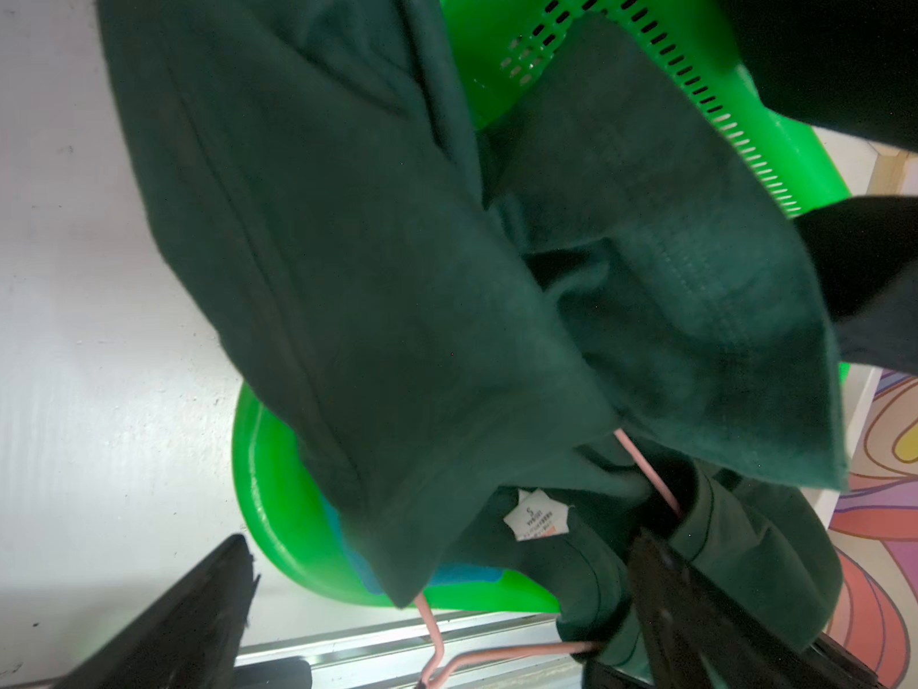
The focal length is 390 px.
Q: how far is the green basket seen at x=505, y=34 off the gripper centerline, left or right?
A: 3.3 cm right.
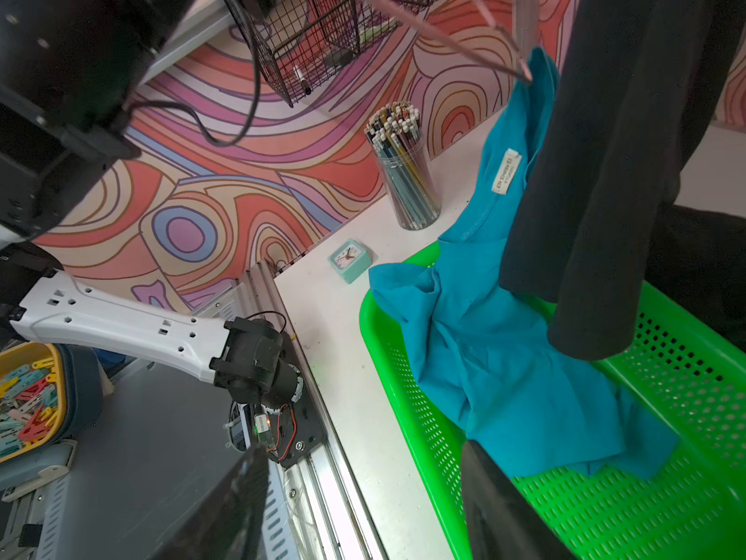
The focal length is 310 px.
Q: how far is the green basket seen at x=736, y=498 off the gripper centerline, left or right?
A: 31.4 cm right.
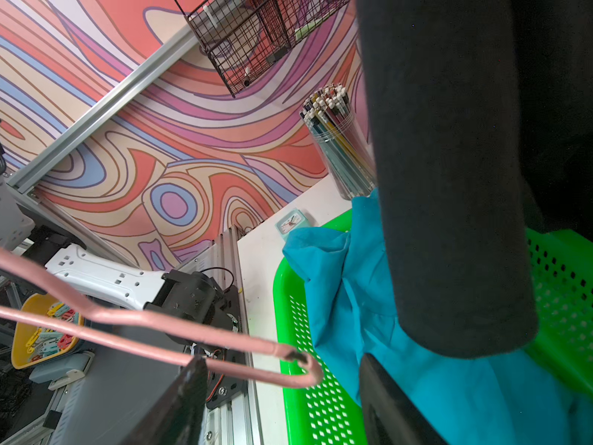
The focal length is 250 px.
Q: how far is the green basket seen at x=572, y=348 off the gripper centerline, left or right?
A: 24.1 cm right.
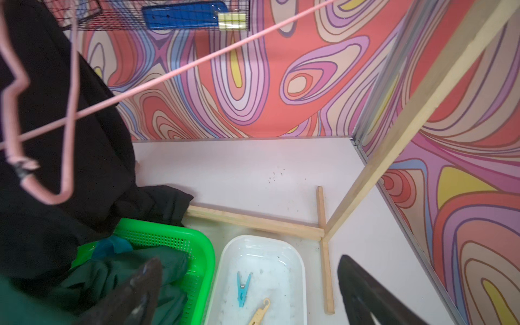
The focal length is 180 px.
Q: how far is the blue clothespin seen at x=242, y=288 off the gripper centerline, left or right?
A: 2.0 cm left.
